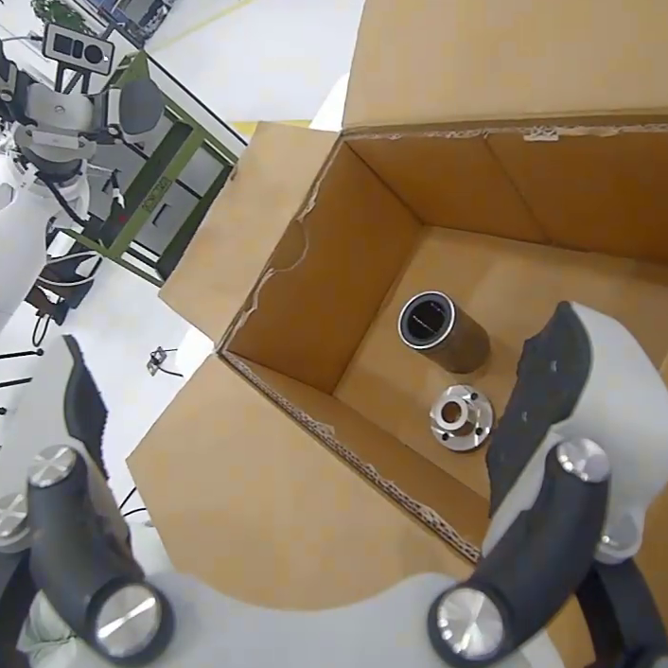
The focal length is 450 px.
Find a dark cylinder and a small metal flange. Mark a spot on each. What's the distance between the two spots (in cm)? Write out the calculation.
Dark cylinder: pixel (443, 331), depth ~ 35.1 cm
Small metal flange: pixel (458, 417), depth ~ 38.7 cm
Difference in the image plane ~ 8.0 cm
Depth difference = 38.7 - 35.1 = 3.6 cm
Total distance = sqrt(difference in the image plane**2 + depth difference**2) = sqrt(8.0**2 + 3.6**2) = 8.8 cm
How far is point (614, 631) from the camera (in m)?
0.07
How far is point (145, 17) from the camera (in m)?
4.92
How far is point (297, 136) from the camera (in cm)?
45.2
